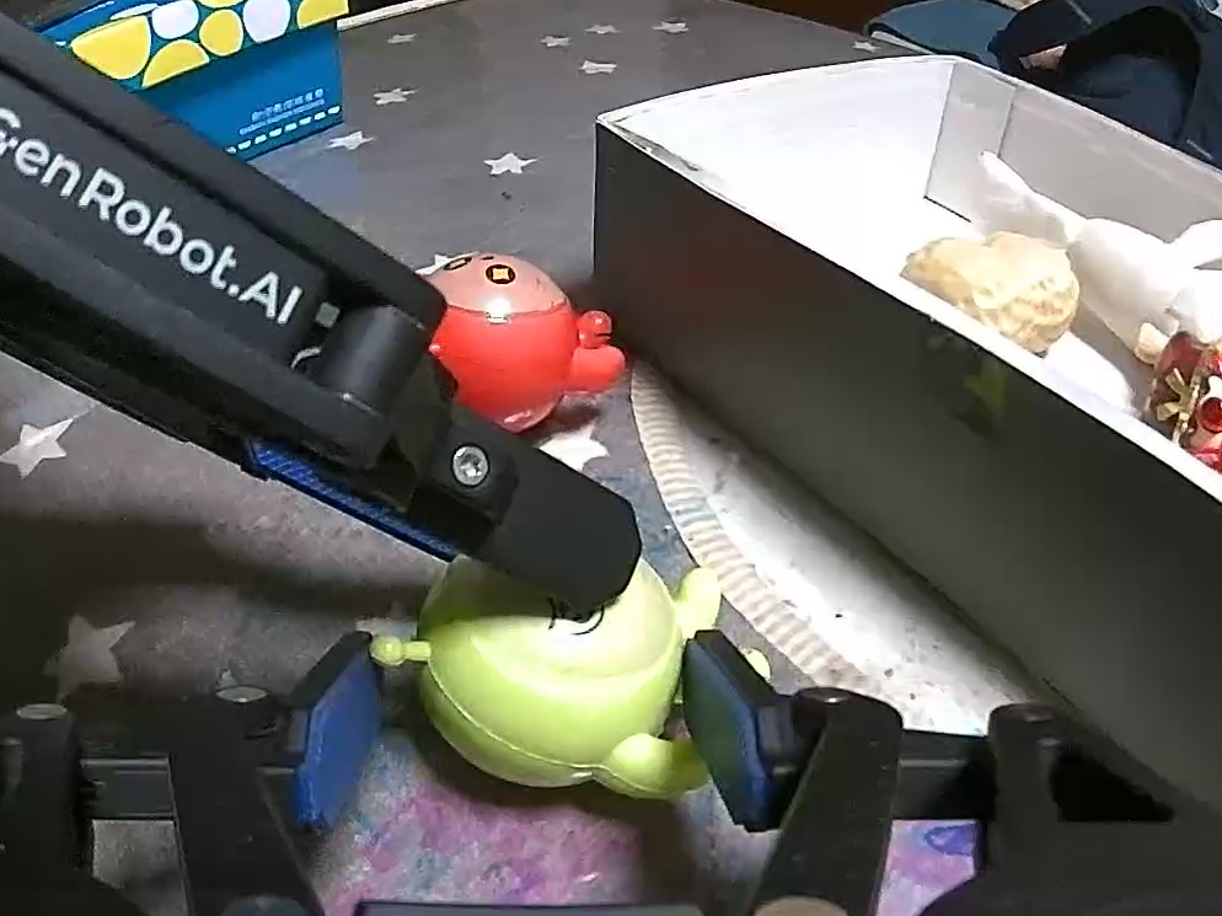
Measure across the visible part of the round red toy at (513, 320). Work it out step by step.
Physical size ~ 4.4 cm
Endpoints: (480, 255), (556, 405)
Size in the image = sqrt((556 - 480)**2 + (405 - 255)**2) = 168 px
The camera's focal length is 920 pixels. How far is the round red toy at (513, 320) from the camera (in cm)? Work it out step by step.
Depth = focal length * physical size / size in the image = 920 * 4.4 / 168 = 24.1 cm
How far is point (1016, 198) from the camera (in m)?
0.30
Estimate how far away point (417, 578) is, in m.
0.22
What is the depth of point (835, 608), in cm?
20.7
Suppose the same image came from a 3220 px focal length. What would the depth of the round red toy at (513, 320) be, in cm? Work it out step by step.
Depth = focal length * physical size / size in the image = 3220 * 4.4 / 168 = 84.3 cm
